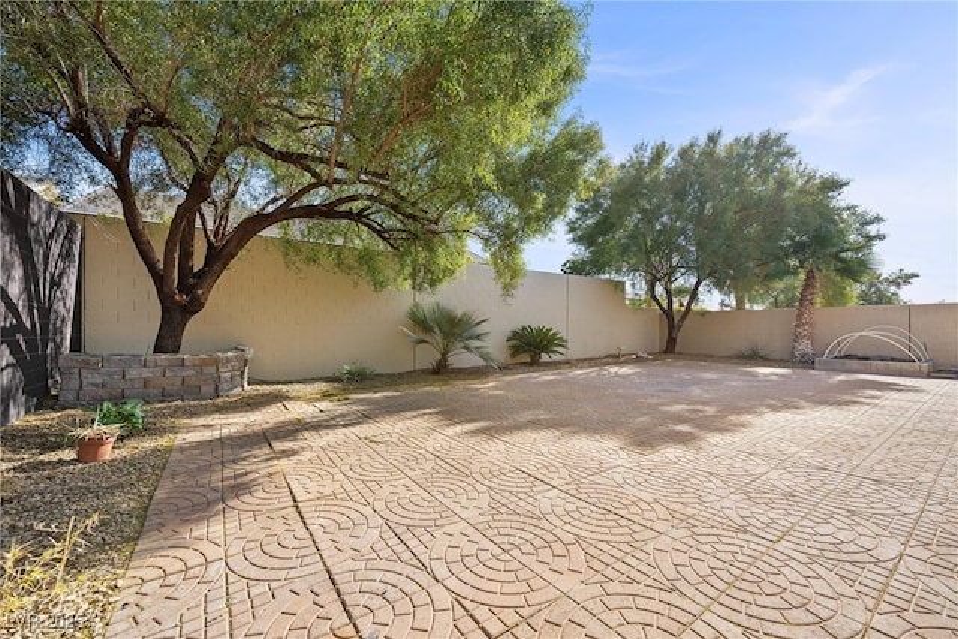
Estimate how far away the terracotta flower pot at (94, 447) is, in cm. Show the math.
Edge pixels: (76, 449), (112, 449)
Real span ≈ 26.5 cm
Span in the image = 112 - 76 = 36 px
Focal length ≈ 400 px
Depth = focal length × real span / span in the image = 400 × 26.5 / 36 = 294.4 cm
